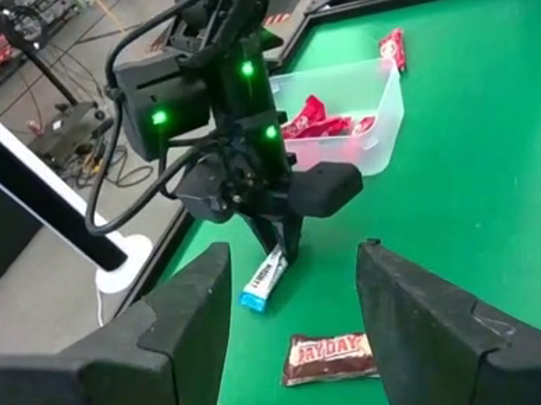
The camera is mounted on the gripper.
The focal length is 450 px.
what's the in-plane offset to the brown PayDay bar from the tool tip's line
Right by 5.1 centimetres and down by 18.7 centimetres
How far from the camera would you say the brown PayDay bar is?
Approximately 34.2 centimetres
